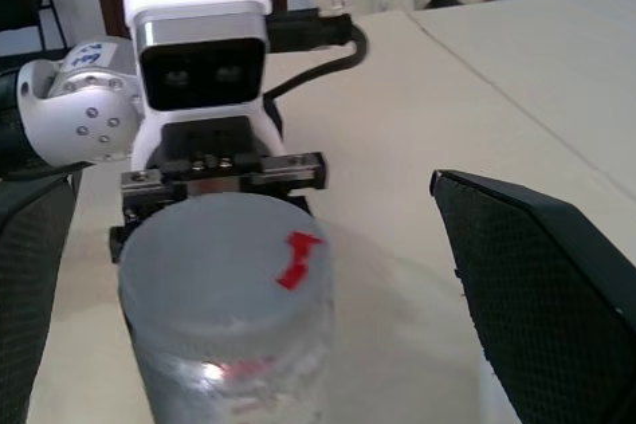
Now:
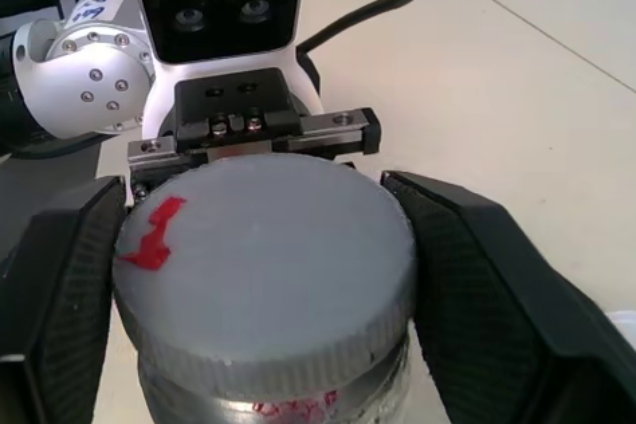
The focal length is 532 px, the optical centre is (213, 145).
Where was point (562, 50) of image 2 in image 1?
[508, 104]
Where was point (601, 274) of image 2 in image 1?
hidden
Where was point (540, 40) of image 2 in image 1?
[489, 94]
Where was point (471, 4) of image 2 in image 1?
[431, 55]
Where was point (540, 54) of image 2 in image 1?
[488, 106]
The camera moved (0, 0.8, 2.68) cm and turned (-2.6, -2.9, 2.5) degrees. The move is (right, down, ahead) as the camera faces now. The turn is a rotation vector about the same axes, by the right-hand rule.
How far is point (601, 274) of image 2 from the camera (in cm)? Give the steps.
Same point in image 1: hidden, so can't triangulate
Estimated depth ~ 25.6 cm
